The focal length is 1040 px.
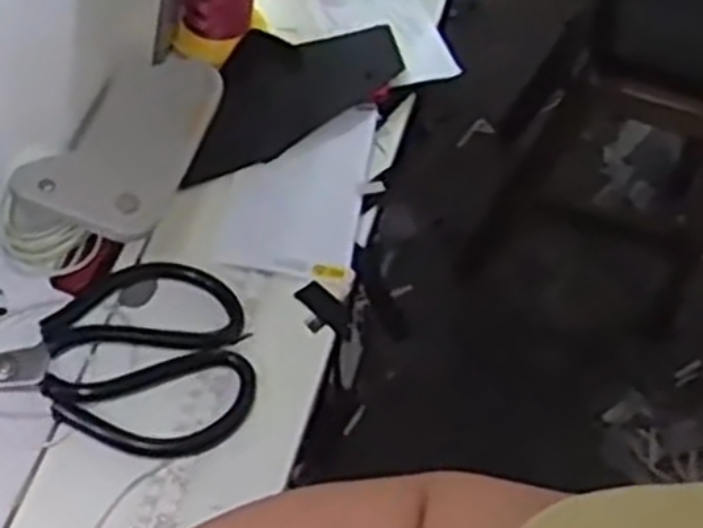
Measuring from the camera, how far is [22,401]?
0.503 metres

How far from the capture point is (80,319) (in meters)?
0.542

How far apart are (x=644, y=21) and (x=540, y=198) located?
30.1cm

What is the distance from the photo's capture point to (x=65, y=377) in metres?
0.517

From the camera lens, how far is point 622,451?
1308 millimetres

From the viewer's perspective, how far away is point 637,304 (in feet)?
4.656

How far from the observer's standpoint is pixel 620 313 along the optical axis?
1411 millimetres

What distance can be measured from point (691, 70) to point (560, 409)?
45.6cm

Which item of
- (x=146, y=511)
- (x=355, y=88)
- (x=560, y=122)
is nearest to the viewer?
(x=146, y=511)

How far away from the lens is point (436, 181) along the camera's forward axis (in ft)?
5.012

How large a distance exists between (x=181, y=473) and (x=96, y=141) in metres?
0.165

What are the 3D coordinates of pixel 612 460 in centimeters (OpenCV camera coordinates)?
(31.7, 23.7, 129.5)

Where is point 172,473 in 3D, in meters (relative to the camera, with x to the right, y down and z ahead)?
(-0.086, 0.101, 0.506)

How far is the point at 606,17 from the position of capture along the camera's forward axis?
125.0 cm

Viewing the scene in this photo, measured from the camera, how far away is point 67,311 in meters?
0.539

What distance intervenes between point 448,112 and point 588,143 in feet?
0.756

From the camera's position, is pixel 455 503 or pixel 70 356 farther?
pixel 70 356

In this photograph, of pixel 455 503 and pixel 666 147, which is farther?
pixel 666 147

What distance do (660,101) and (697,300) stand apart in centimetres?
41.3

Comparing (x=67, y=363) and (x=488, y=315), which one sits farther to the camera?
(x=488, y=315)

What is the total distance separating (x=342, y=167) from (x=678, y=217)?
1.023 m

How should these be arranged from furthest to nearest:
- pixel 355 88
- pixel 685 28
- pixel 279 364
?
pixel 685 28
pixel 355 88
pixel 279 364

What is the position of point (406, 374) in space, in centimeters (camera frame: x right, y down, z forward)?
(7.0, 14.1, 133.9)
